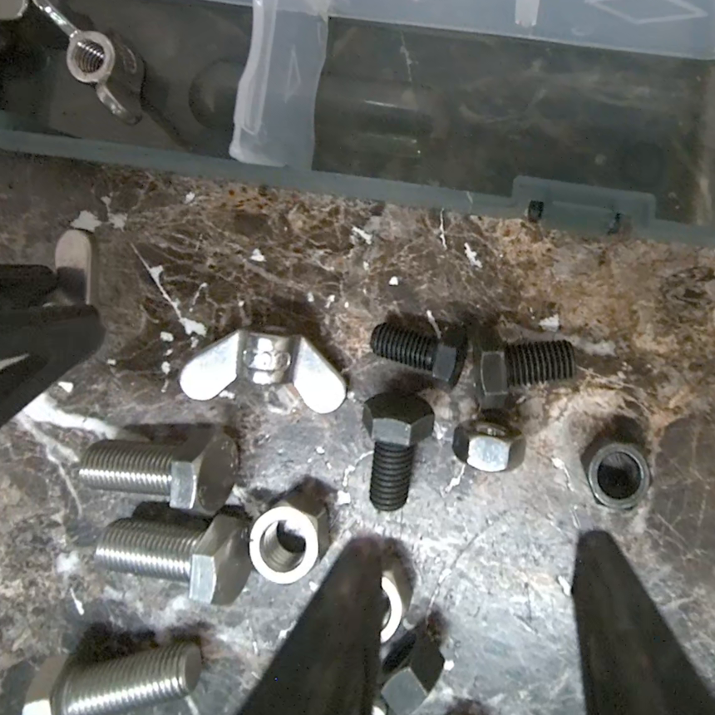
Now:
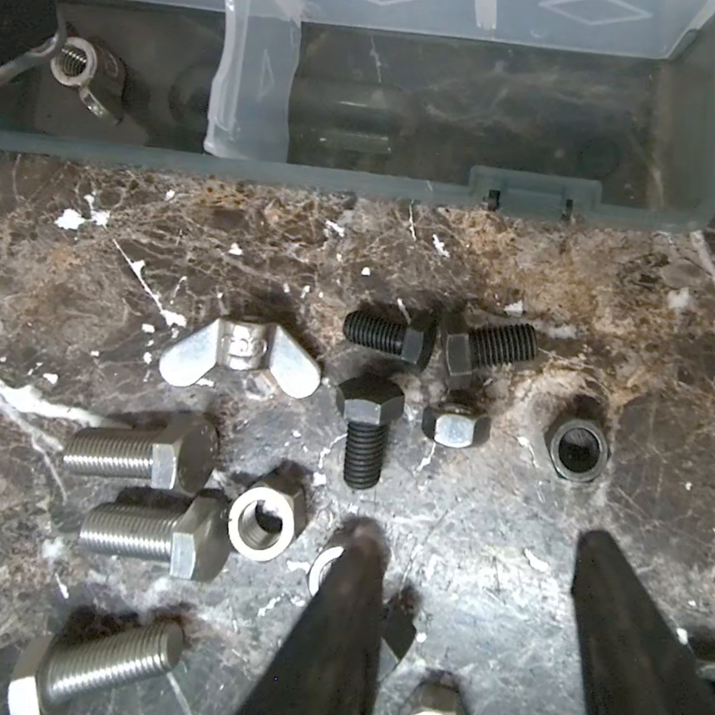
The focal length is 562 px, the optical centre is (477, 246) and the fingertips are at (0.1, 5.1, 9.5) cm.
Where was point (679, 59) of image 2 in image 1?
out of view
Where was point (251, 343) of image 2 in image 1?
[274, 356]
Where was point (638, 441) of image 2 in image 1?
[680, 465]
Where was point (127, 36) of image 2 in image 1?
[146, 29]
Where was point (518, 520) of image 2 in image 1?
[551, 546]
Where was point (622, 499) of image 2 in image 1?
[662, 526]
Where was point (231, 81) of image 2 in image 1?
[258, 81]
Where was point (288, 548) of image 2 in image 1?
[312, 570]
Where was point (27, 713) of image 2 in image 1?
out of view
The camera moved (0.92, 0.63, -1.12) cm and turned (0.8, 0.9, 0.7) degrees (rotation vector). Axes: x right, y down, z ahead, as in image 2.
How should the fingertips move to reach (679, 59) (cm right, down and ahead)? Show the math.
Same point in image 1: out of view, so can't triangulate
Estimated depth ≈ 20.4 cm
Right of the camera ≈ 7.3 cm
Down from the camera ≈ -6.3 cm
Offset = (right, down, depth) − fingertips = (7.3, -6.3, 20.4) − (0.1, 5.1, 9.5) = (7.2, -11.4, 10.9) cm
Between the fingers? no
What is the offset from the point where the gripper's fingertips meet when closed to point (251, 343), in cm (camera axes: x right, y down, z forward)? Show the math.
Same point in image 1: (274, 356)
Lens distortion: small
Corrected for the turn = (274, 356) rotated by (-0.8, -0.9, -0.7) degrees = (265, 367)
Shift in y = 367 − 343 = 24 px
Pixels from centre = 367 − 246 = 121 px
Depth = (focal length × move down − pixels from centre × move ahead) ÷ shift = (562 × 0.63 − 121 × (-1.12)) ÷ 24 = (354.06 − (-135.52)) ÷ 24 = 489.58 ÷ 24 = 20.4 cm
Right of the camera ≈ -8.2 cm
Down from the camera ≈ 3.3 cm
Offset = (right, down, depth) − fingertips = (-8.2, 3.3, 20.4) − (0.1, 5.1, 9.5) = (-8.3, -1.8, 10.9) cm
Between the fingers? no
